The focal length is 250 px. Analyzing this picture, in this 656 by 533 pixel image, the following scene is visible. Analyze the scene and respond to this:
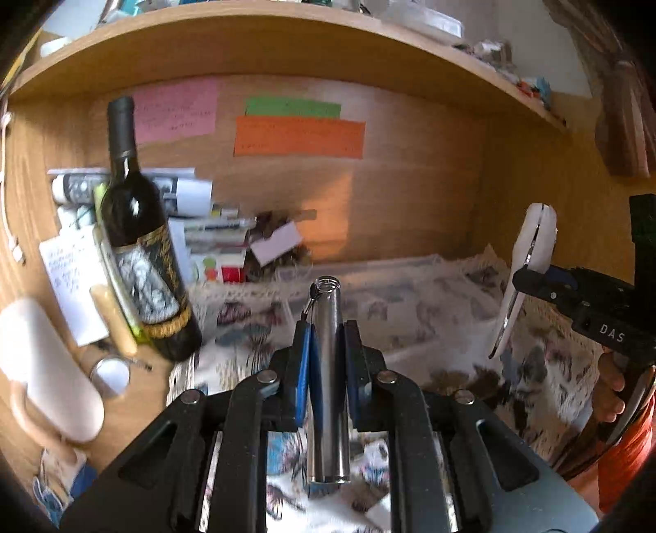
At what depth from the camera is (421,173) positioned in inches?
17.06

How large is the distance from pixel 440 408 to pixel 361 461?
0.558 ft

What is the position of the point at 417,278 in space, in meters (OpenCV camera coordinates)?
(0.163, 0.025, 0.442)

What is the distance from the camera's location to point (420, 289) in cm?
41.2

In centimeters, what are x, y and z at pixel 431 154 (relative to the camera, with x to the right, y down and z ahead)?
(19.6, -21.0, 41.7)

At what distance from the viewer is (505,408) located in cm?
20.7

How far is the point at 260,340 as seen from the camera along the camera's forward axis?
0.929 feet

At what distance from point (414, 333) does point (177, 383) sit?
11.98 inches

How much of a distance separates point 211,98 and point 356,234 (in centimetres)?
33.9

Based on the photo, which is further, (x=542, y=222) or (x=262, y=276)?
(x=262, y=276)

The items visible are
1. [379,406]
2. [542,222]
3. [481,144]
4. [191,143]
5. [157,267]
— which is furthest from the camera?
[481,144]

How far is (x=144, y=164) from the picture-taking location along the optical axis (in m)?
0.282

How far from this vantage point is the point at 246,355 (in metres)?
0.261

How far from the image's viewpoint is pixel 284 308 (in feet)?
1.121

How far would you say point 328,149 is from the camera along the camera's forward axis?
0.366 meters

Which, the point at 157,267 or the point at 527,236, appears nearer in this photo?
the point at 527,236

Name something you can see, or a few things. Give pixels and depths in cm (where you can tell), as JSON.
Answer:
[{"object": "butterfly-print cloth", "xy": [450, 303], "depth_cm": 38.2}, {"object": "dark wine bottle", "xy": [143, 246], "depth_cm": 17.6}, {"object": "clear plastic bin", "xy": [381, 272]}, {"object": "silver metal flashlight", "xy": [327, 369], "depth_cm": 9.5}]

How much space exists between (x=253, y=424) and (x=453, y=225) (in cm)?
57.2
